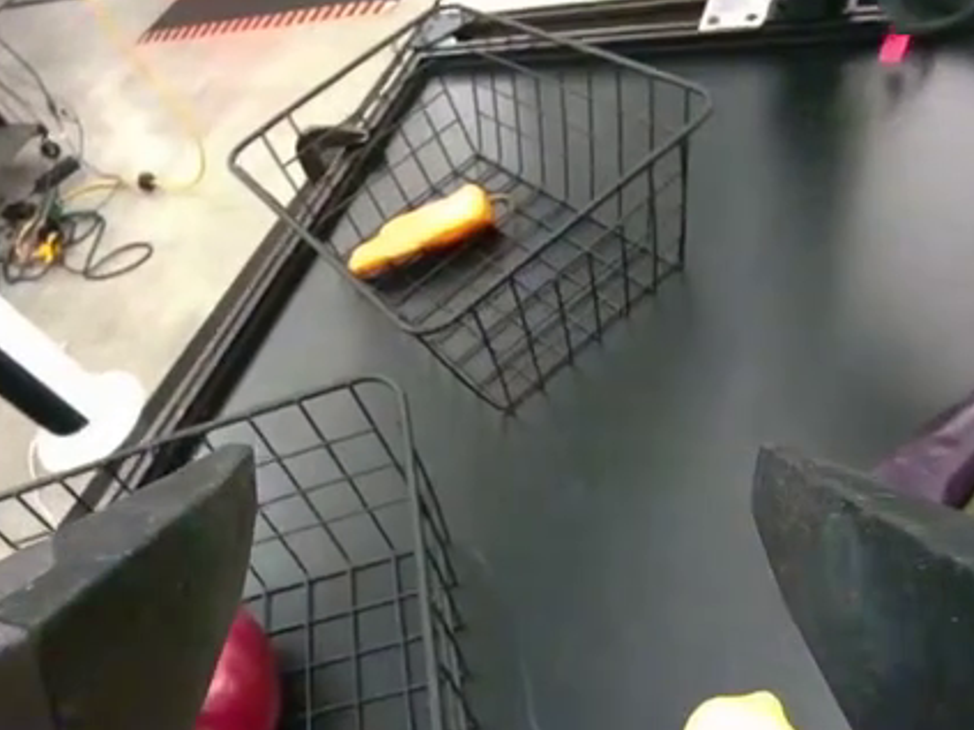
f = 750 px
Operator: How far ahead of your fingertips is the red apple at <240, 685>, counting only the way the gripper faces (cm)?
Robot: I'd say 18.3 centimeters.
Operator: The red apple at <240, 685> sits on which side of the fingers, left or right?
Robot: Left!
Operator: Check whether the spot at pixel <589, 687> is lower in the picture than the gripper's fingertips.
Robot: Yes.
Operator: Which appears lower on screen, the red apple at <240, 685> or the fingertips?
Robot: The red apple at <240, 685> is lower in the 2D image.
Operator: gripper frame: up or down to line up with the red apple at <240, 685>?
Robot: It's down in the gripper's frame.
